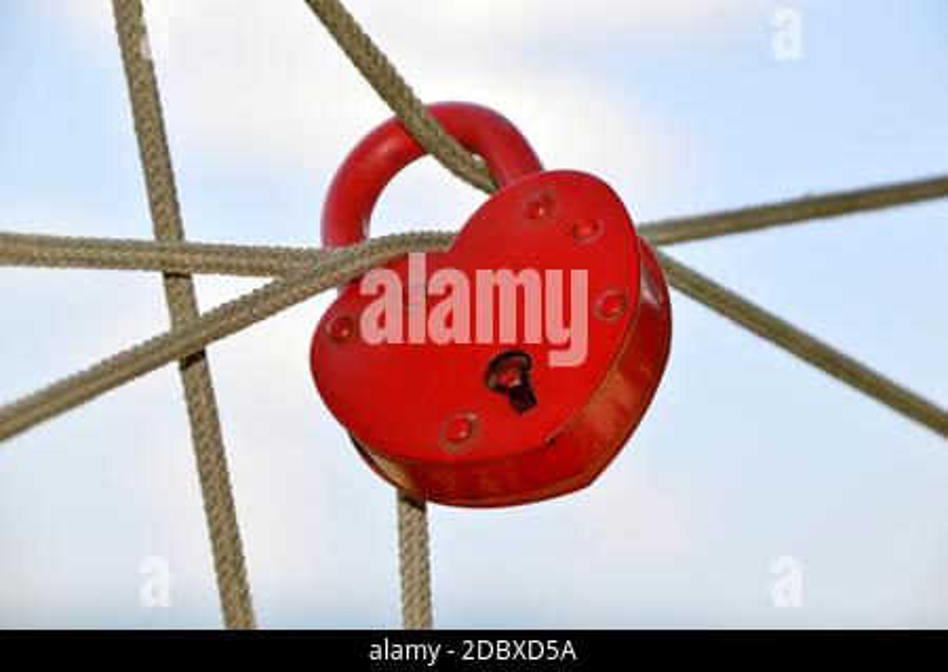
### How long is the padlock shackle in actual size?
45 mm

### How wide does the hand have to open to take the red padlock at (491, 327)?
70 mm

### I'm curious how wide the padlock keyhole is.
9 mm

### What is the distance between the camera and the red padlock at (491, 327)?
450 mm

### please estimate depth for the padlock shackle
491 mm

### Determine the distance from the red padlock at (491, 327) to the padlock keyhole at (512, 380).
15 mm

